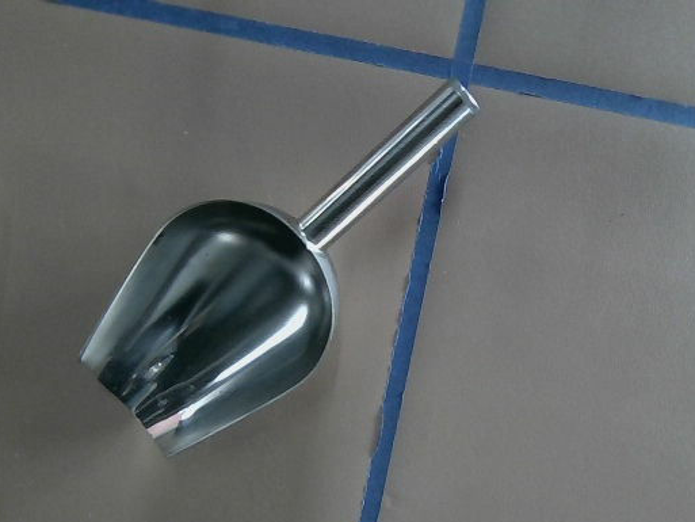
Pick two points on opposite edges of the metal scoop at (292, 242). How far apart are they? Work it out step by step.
Real size ~ 23.0 cm
Opposite edges: (128, 407), (454, 81)
Apparent size = sqrt((454 - 128)**2 + (407 - 81)**2) = 461 px
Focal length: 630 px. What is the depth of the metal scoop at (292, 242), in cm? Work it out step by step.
Distance = focal length * real size / apparent size = 630 * 23.0 / 461 = 31.4 cm
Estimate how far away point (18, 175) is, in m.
0.33
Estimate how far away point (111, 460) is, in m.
0.35
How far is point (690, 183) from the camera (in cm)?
31.5
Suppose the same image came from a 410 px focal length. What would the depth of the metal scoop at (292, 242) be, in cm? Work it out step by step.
Distance = focal length * real size / apparent size = 410 * 23.0 / 461 = 20.5 cm
